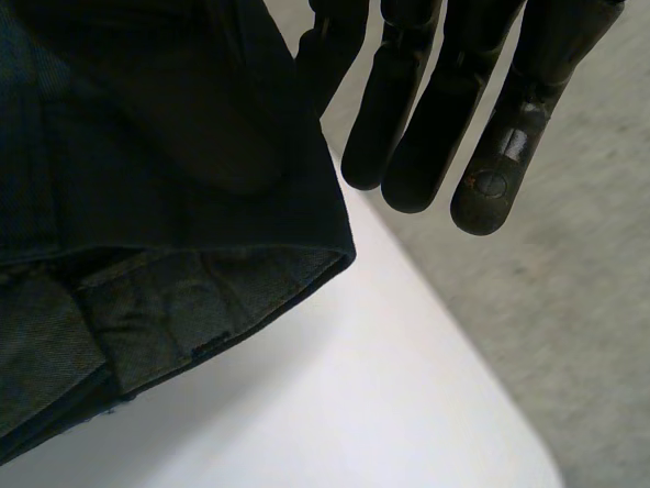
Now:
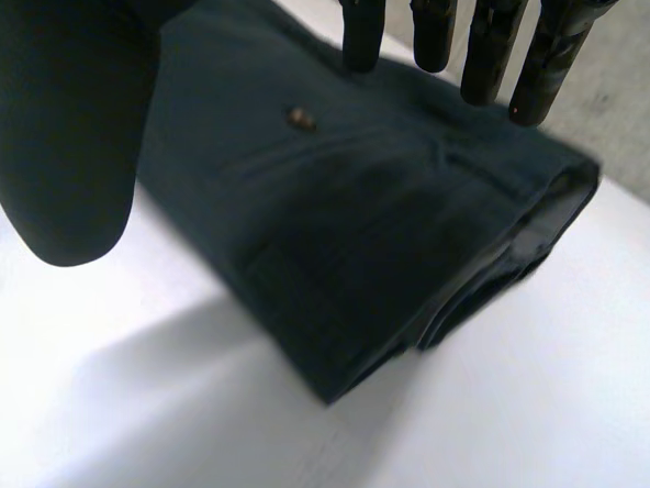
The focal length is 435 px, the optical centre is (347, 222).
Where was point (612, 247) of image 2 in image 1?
[339, 304]
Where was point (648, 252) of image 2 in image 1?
[380, 314]
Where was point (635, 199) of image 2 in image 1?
[403, 257]
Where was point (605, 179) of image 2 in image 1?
[384, 231]
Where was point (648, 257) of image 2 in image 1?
[376, 320]
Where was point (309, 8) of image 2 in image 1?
out of view
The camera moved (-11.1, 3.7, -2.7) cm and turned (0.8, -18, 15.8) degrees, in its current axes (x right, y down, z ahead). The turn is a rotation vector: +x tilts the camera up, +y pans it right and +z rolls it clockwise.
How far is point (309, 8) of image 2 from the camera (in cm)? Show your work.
Match in image 1: out of view, so can't triangulate
Depth by eye ≈ 66.1 cm
